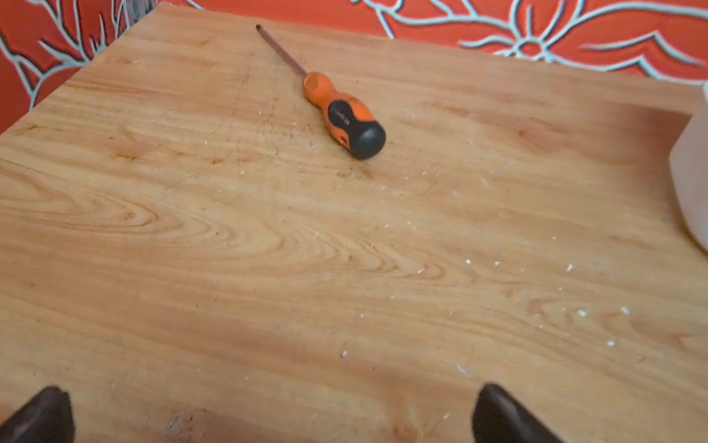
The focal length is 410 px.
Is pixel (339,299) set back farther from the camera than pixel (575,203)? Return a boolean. false
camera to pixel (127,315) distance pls Around 20.8cm.
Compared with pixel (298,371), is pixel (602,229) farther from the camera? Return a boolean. true
